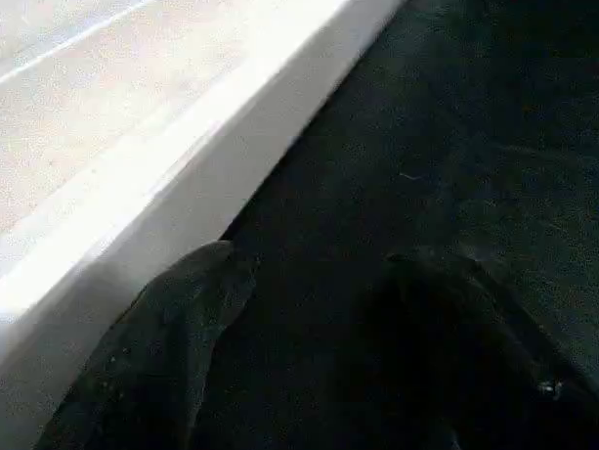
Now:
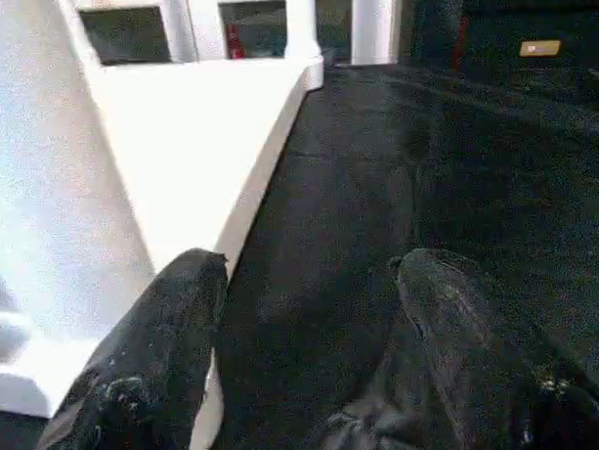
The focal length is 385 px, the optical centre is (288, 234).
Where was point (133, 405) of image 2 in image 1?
on the gripper
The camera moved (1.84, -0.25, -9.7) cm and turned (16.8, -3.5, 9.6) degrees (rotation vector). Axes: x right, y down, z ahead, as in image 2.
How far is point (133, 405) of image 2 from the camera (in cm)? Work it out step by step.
In image 1: it moves with the camera, so can't triangulate
Depth ~ 5.8 cm
